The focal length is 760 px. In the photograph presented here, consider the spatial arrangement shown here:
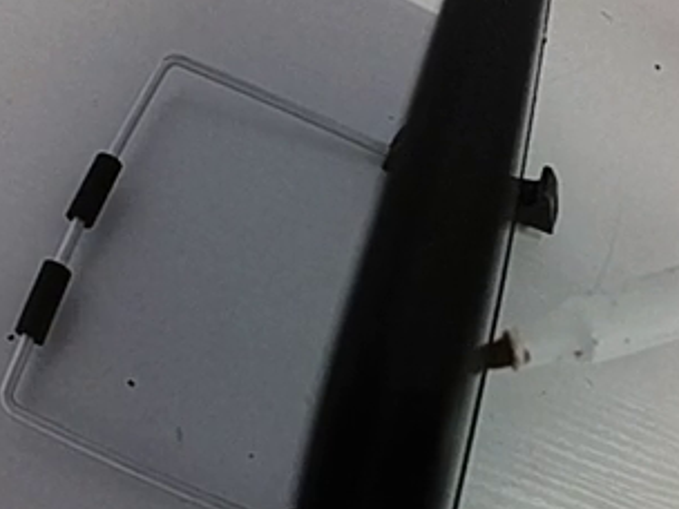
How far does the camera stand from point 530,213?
305 millimetres

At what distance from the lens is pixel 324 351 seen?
264 millimetres

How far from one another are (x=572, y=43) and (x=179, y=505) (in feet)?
0.99

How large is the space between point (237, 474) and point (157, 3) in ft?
0.68

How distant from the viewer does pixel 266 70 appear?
0.32m

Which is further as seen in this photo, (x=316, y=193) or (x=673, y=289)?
(x=316, y=193)

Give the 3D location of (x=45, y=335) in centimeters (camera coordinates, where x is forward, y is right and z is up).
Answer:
(23.7, -9.7, -2.6)

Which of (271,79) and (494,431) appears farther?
(271,79)

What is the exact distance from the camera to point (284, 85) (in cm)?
31.6

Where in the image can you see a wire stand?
[139,309]

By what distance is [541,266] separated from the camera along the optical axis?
306 millimetres

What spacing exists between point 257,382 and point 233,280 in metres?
0.04

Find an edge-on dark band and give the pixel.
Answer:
(438, 277)

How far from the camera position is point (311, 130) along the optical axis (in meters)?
0.31

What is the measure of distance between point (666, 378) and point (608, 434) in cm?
4.3

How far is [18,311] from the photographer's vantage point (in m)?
0.24

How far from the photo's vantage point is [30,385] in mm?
232

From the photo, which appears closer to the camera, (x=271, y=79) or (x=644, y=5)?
(x=271, y=79)

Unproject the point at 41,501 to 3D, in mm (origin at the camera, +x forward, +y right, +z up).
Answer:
(215, -93, -75)
